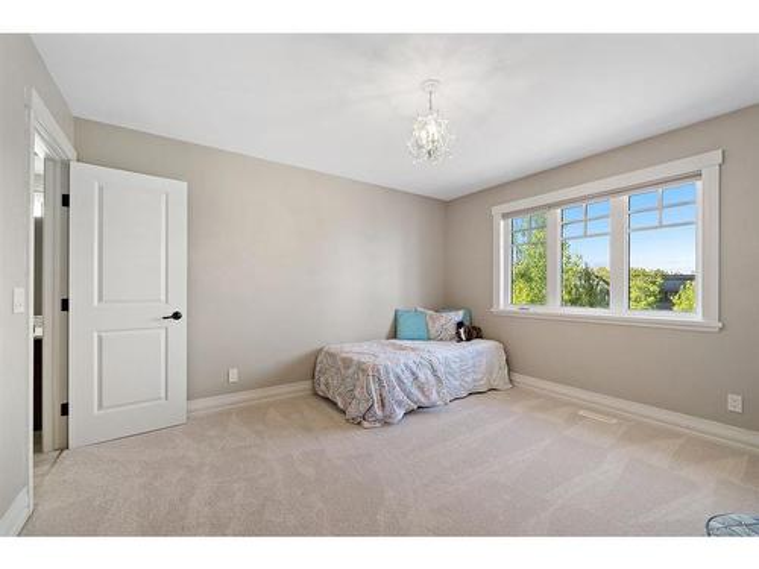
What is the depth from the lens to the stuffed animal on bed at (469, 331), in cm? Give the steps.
Edge pixels: (455, 331), (482, 332)
Actual size across the line of sight ~ 32.3 cm
Size in the image = sqrt((482 - 455)**2 + (332 - 331)**2) = 27 px
Focal length ~ 330 px
Depth = focal length * actual size / size in the image = 330 * 32.3 / 27 = 394.8 cm
